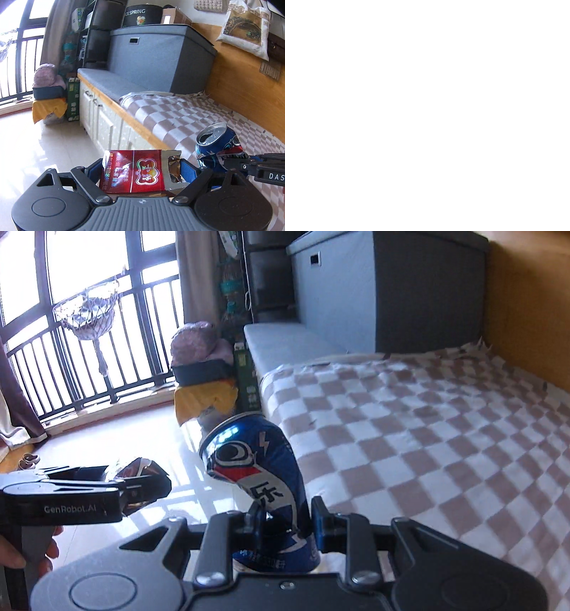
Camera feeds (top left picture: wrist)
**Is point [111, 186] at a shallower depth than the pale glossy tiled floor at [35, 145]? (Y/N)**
Y.

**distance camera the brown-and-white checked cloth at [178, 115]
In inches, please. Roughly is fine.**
Around 17 in.

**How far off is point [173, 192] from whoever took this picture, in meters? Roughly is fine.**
Around 0.10 m.

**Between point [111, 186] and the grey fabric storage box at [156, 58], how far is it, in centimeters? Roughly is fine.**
Around 63 cm.

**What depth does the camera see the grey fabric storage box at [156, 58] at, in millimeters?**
Around 583 mm.

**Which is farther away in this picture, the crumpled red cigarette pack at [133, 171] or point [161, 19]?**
Point [161, 19].

